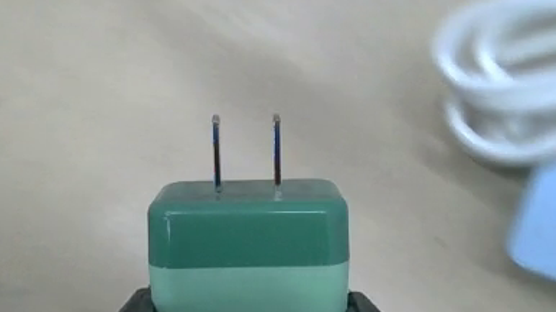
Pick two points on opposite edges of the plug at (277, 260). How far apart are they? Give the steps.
True size ≈ 4.0 cm
Opposite edges: (150, 260), (347, 260)
Size in pixels = 347 − 150 = 197 px
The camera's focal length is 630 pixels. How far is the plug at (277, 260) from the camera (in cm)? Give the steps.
Distance from the camera = focal length × true size ÷ size in pixels = 630 × 4.0 ÷ 197 = 12.8 cm
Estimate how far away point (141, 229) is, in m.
0.297
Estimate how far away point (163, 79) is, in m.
0.291
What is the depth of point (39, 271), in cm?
31.1
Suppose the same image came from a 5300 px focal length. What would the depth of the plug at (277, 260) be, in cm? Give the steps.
Distance from the camera = focal length × true size ÷ size in pixels = 5300 × 4.0 ÷ 197 = 107.6 cm
